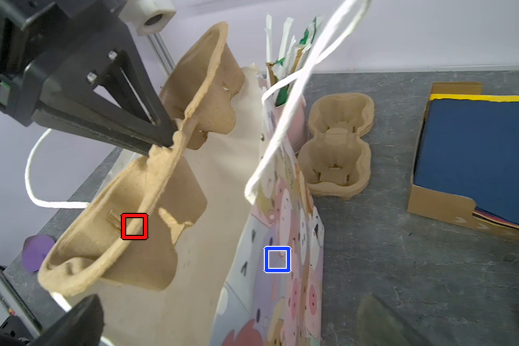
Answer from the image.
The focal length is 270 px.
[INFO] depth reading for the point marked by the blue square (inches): 7.5
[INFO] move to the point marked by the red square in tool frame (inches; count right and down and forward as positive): (-1.8, -0.1, +1.6)
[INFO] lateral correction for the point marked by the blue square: right
